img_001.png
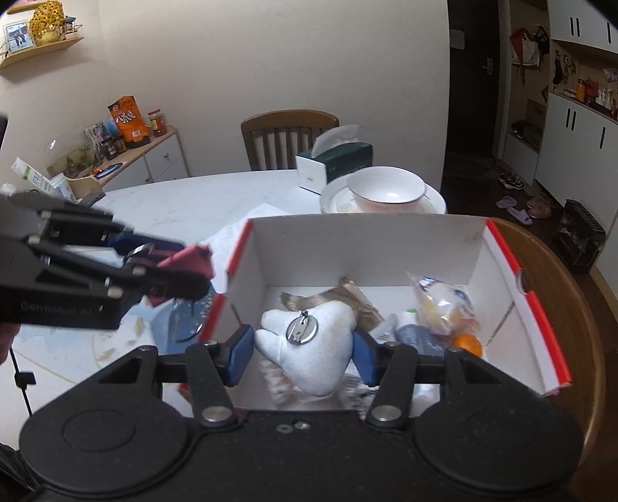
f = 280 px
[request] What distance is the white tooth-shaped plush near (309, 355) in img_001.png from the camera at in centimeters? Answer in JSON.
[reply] {"answer_cm": 12.5}
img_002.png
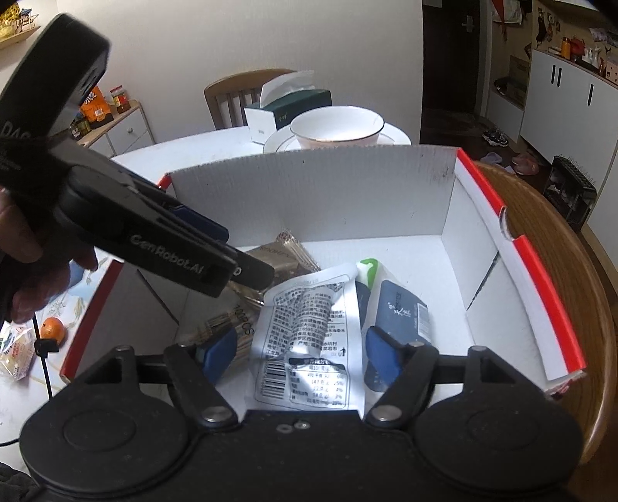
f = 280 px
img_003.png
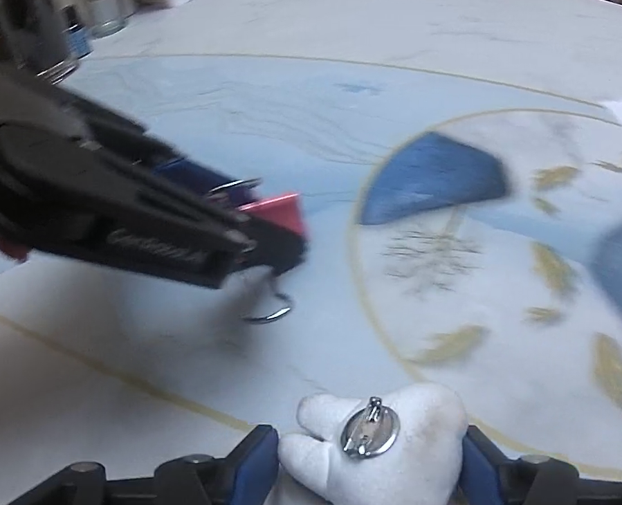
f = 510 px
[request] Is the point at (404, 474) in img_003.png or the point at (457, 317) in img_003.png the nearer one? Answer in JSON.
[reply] {"answer": "point at (404, 474) in img_003.png"}
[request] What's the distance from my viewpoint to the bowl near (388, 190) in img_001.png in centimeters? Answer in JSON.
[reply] {"answer_cm": 41.9}
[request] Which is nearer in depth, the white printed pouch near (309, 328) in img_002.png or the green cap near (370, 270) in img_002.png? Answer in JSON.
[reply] {"answer": "white printed pouch"}
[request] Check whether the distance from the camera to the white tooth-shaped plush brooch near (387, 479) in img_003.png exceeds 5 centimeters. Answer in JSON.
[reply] {"answer": true}
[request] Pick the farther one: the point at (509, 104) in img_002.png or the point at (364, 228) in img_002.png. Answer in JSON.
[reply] {"answer": "point at (509, 104) in img_002.png"}
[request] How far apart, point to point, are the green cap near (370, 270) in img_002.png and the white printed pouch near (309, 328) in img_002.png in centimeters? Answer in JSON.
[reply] {"answer_cm": 7.2}
